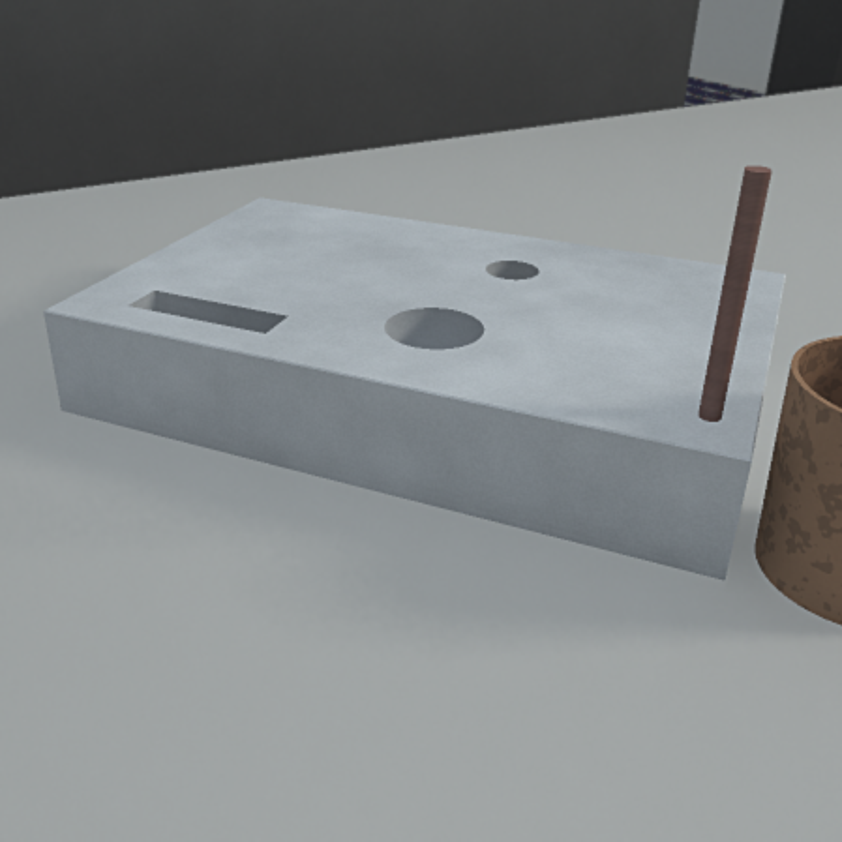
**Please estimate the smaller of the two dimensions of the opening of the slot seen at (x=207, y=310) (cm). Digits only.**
1.4

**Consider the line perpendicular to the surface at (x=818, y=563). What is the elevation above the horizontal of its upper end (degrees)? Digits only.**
2

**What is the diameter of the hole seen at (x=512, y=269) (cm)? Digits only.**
1.9

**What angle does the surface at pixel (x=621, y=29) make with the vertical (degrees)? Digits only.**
0

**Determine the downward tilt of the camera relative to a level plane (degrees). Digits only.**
30

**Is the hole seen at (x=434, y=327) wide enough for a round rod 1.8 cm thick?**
Yes

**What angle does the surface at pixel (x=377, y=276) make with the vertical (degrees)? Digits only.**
90

